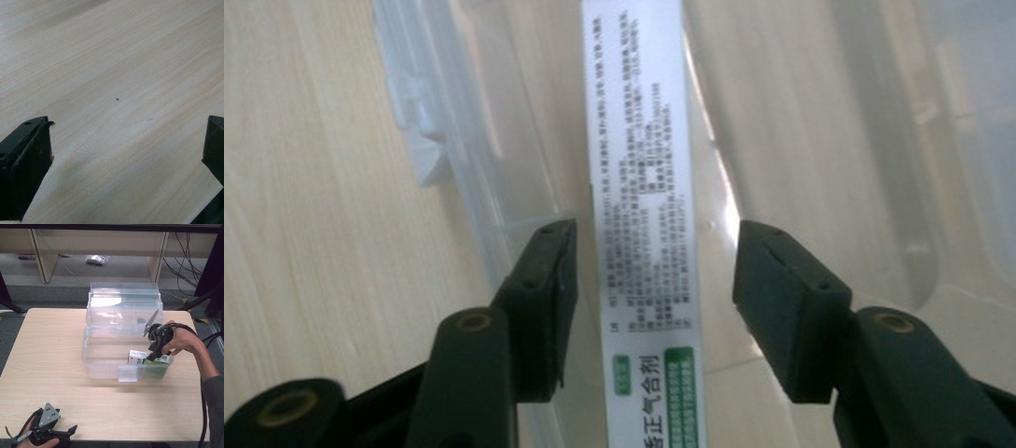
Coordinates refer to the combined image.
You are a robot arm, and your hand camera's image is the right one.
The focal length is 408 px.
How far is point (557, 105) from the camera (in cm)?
20.1
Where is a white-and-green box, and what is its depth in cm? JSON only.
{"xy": [641, 187], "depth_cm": 10.7}
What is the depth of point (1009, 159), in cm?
19.8
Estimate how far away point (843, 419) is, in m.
0.069
